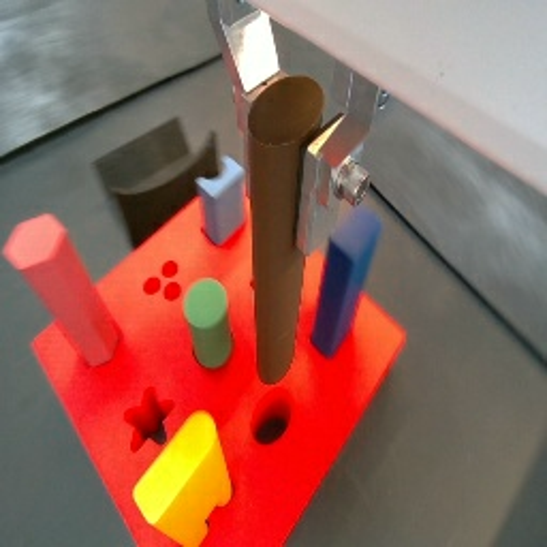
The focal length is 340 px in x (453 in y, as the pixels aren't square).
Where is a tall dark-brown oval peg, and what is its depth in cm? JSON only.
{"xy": [278, 236], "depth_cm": 14.4}
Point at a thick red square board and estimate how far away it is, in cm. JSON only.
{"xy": [353, 385], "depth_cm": 26.8}
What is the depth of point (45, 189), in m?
0.437
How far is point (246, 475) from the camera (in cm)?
23.8
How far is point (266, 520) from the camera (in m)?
0.226
